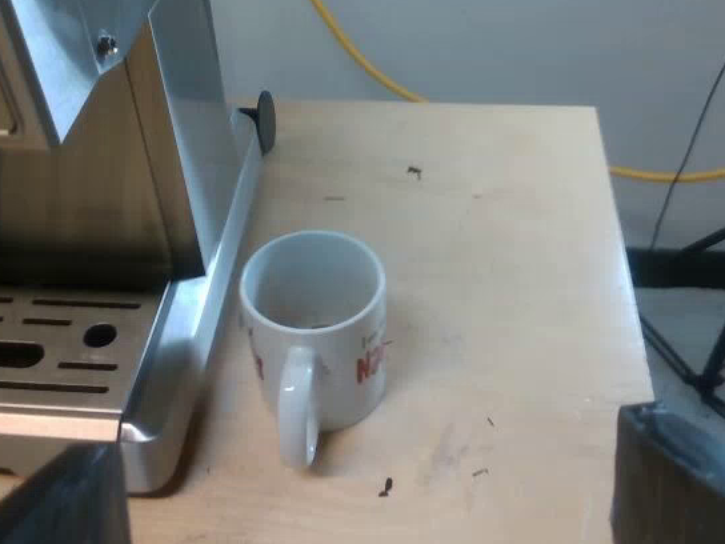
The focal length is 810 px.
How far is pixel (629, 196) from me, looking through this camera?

Roughly 141.8 cm

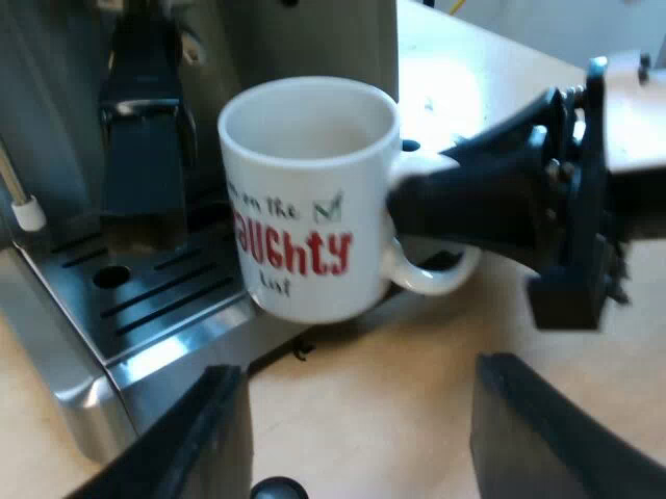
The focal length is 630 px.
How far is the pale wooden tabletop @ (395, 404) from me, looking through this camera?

Roughly 34.7 cm

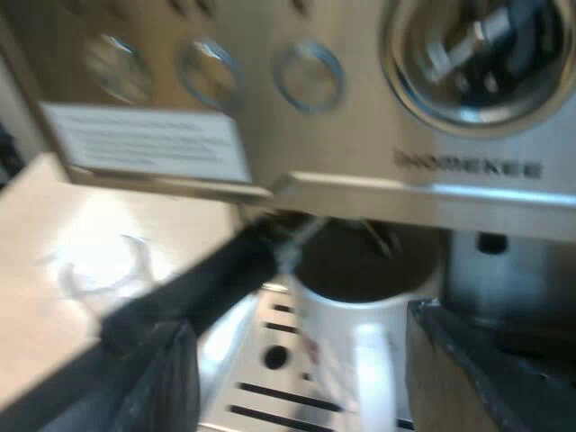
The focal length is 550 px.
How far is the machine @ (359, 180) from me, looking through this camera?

Roughly 17.3 cm

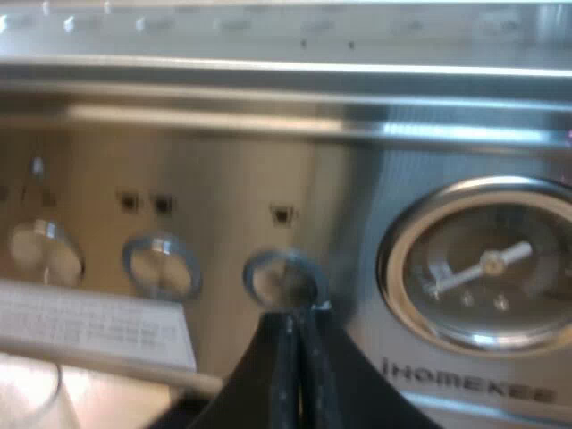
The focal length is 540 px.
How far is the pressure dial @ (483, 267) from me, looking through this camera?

Roughly 11.6 cm

